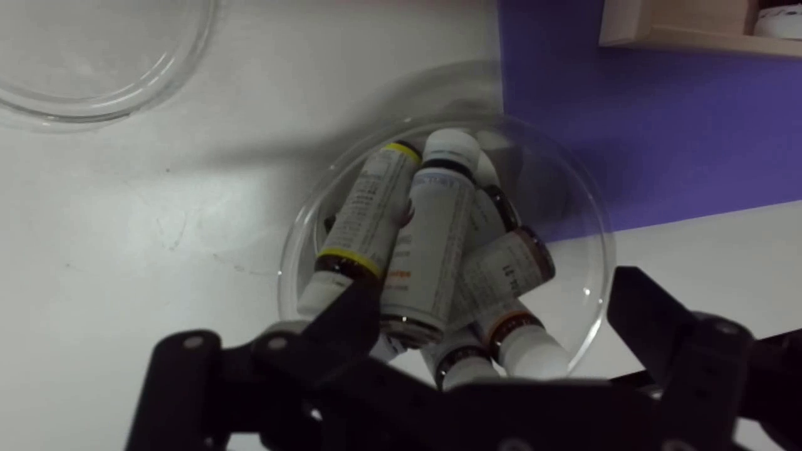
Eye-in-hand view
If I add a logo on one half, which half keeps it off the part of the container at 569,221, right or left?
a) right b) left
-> b)
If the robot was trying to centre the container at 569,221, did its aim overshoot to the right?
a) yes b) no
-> b)
